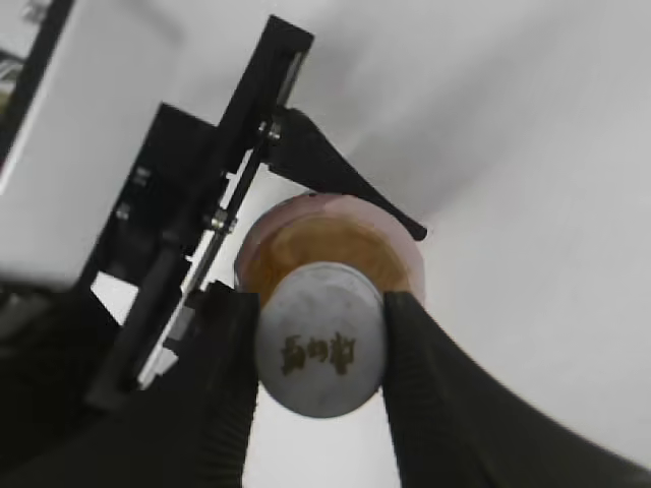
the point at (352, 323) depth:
94 millimeters
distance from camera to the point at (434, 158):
315 millimeters
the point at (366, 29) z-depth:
310 millimeters
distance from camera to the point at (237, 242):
333 millimeters
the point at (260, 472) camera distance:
345 millimeters
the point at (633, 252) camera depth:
313 millimeters
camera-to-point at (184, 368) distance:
85 millimeters
